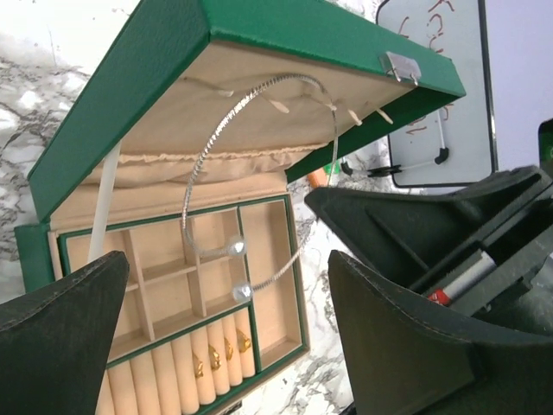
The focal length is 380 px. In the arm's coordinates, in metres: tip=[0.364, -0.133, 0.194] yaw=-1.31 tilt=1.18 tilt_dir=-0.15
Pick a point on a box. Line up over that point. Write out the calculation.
Box: pixel (201, 346)
Where the gripper would land: (65, 262)
Error right in the image ≈ 0.087 m
Error up in the image ≈ -0.065 m
Image right, in the arm's axes = (cos(yaw), sin(yaw)) = (cos(-1.31), sin(-1.31)) = (0.258, -0.966)
Image up, in the arm's axes = (-sin(yaw), cos(yaw)) = (0.966, 0.258)
Move = error right · image right + error up · image up = 0.087 · (0.258, -0.966) + (-0.065) · (0.966, 0.258) = (-0.040, -0.101) m
Target = tip + move = (0.364, -0.133) + (-0.040, -0.101) = (0.324, -0.234) m
Length of the move = √((-0.040)² + (-0.101)²) = 0.109 m
Lined up before moving (within 0.02 m)? 0.109 ≥ 0.02, so no
